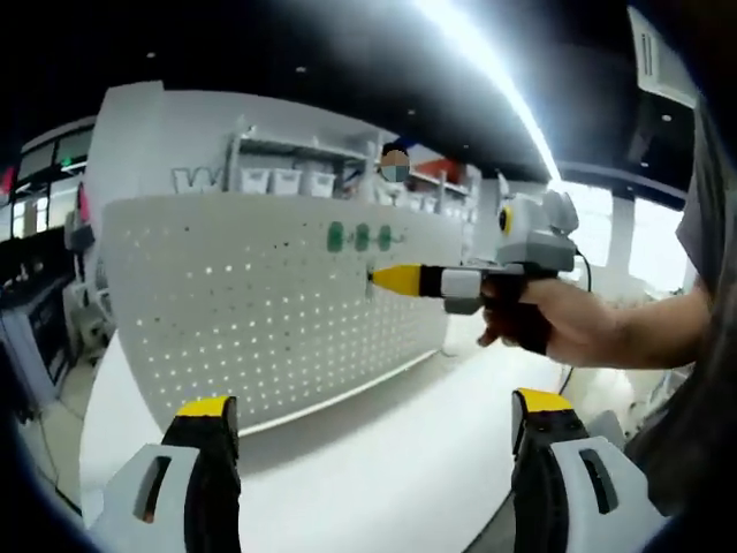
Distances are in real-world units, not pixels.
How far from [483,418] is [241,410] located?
17.60 inches

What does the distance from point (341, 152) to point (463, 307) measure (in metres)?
2.72

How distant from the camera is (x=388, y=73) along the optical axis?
191.0 centimetres

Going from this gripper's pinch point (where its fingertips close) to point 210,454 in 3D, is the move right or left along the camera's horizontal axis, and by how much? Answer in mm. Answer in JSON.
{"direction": "left", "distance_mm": 51}

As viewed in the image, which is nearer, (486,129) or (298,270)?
(298,270)

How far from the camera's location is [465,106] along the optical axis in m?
2.40

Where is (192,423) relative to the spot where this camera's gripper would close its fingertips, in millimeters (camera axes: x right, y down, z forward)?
(-66, 4, -61)

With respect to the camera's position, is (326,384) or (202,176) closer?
(326,384)

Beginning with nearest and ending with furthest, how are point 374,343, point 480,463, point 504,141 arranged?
1. point 480,463
2. point 374,343
3. point 504,141

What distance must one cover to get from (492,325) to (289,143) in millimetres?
2456

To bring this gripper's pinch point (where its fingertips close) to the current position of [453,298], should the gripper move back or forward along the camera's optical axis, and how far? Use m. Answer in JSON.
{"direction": "forward", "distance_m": 0.065}

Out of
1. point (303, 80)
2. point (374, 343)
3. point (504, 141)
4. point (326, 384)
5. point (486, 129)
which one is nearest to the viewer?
point (326, 384)

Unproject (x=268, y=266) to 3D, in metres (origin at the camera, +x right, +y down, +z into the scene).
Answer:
(-0.133, -0.019, 0.297)

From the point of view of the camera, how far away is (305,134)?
2.58 m

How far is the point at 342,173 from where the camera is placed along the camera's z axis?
301.5cm

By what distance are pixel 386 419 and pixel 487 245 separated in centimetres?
514.6

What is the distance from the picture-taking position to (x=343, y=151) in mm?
2456

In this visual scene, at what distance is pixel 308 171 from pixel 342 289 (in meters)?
2.80

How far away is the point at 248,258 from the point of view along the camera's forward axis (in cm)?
27.5

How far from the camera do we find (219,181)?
2101 millimetres

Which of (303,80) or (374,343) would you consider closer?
(374,343)

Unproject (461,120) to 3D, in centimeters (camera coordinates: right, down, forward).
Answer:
(127.7, -230.8, 278.1)

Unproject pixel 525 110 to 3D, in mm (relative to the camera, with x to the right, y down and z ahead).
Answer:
(1784, -1992, 1886)

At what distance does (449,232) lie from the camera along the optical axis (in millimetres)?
570

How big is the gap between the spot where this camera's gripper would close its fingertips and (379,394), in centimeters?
40.2

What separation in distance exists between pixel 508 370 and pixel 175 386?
0.74 metres

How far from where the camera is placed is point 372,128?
3.18 meters
